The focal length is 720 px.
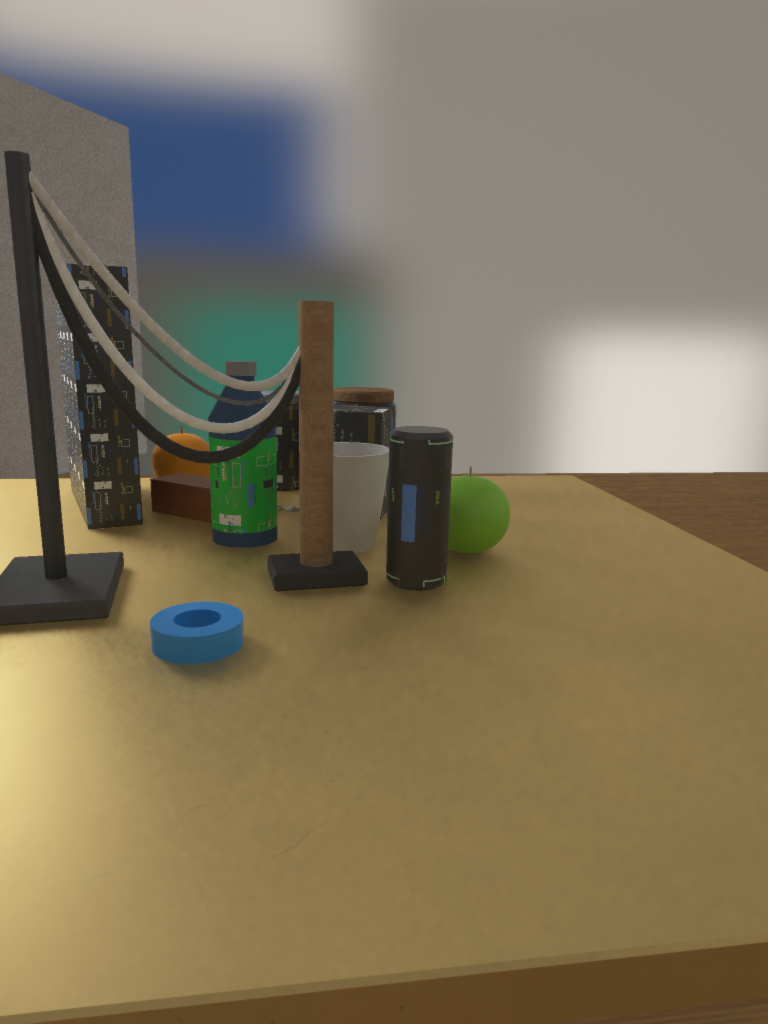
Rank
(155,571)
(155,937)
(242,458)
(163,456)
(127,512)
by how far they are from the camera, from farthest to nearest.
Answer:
1. (163,456)
2. (127,512)
3. (242,458)
4. (155,571)
5. (155,937)

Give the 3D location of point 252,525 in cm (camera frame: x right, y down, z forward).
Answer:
(-13.1, 1.3, 71.4)

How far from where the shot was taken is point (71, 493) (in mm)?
928

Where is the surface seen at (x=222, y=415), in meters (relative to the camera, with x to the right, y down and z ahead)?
(-0.155, -0.093, 0.690)

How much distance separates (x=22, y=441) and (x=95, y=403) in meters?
4.56

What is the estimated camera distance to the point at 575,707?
0.42m

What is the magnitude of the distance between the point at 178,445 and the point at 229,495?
5.31 inches

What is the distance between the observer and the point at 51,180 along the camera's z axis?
479.9 cm

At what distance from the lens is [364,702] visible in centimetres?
42.4

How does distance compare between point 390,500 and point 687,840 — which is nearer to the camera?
point 687,840

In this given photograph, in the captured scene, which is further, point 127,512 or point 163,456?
point 163,456

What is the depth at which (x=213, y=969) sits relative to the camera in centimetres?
24.6

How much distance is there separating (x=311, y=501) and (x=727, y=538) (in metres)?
3.79

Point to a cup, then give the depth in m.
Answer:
[358,494], 0.686 m

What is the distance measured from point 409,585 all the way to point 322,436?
144mm

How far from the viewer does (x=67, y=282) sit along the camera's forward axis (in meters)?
0.53

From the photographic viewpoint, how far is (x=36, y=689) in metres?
0.43

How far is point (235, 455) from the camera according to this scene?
587mm

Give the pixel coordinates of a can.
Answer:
(418, 506)
